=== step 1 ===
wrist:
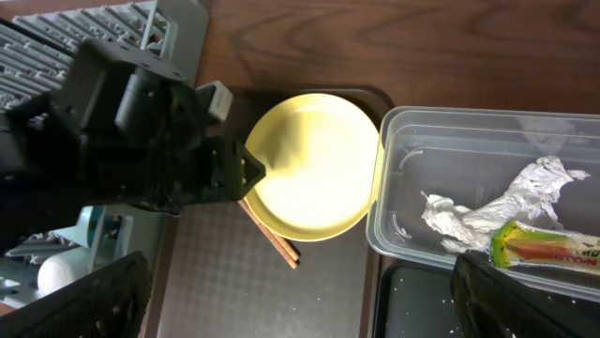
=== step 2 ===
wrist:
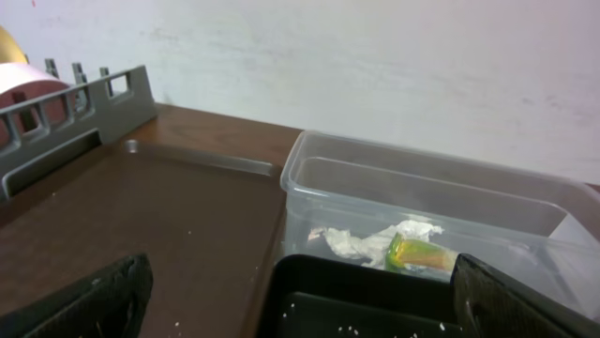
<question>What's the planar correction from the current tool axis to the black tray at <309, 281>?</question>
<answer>The offset is 11 mm right and 139 mm down.</answer>
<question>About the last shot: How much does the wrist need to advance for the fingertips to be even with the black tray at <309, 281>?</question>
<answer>139 mm in the pointing direction.</answer>
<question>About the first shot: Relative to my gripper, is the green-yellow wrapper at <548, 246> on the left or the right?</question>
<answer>Hmm, right.</answer>
